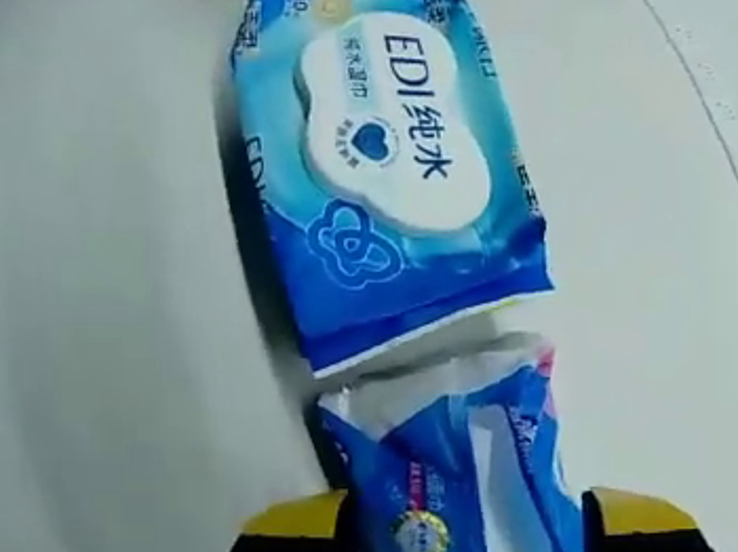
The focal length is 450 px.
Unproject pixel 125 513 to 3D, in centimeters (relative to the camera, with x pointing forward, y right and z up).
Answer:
(15.9, -11.7, -10.1)

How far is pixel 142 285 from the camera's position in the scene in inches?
7.21

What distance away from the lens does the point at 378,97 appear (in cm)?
16.9

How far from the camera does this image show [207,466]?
6.71 inches

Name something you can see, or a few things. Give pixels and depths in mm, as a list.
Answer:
- wipes pack (393, 163): 163 mm

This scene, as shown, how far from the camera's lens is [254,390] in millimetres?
181

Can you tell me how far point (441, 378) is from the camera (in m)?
0.148

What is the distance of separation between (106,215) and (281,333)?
0.345ft

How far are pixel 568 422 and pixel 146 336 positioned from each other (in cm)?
20.4

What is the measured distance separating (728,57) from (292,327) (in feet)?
1.561

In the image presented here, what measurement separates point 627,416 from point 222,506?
0.209 meters

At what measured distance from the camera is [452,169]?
169mm

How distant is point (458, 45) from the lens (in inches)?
7.45

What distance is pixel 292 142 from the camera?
0.526 feet

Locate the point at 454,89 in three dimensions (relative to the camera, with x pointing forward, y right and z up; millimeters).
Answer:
(181, 34, 82)

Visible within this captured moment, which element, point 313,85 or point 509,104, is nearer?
point 313,85

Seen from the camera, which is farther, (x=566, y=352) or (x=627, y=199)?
(x=627, y=199)

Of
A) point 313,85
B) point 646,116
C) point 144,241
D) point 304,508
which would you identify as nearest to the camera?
point 304,508
